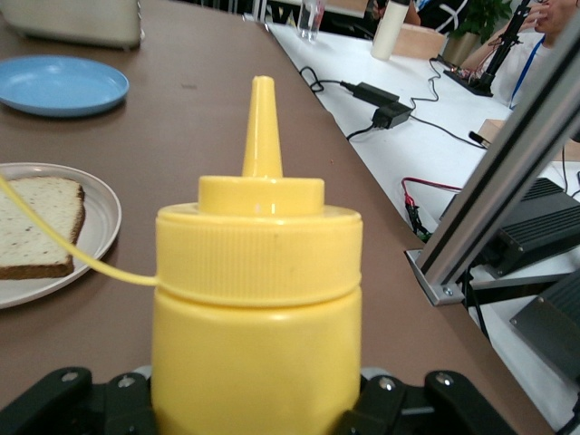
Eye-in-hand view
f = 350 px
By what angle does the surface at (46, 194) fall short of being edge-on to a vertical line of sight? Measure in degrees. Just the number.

87

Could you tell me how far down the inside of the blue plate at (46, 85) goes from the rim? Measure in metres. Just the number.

0.02

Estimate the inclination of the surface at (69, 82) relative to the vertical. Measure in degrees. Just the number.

85

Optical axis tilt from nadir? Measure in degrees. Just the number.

51

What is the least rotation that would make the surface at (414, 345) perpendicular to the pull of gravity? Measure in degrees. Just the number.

0

